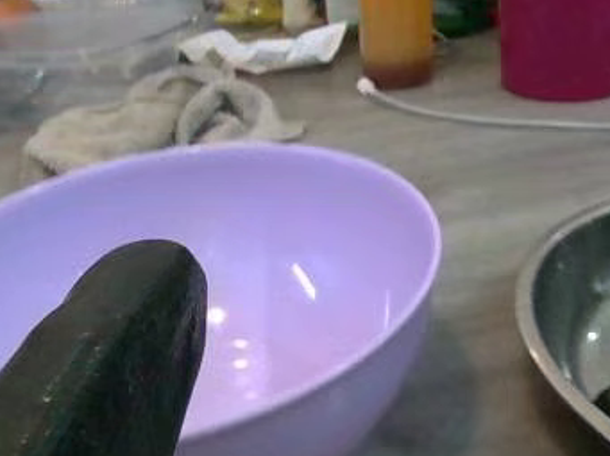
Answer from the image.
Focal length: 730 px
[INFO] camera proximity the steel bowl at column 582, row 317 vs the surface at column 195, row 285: surface at column 195, row 285
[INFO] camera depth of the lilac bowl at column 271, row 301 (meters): 0.248
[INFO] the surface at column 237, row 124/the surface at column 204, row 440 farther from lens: surface at column 237, row 124
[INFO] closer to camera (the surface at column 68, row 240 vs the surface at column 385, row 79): surface at column 68, row 240
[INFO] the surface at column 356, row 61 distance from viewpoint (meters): 0.545
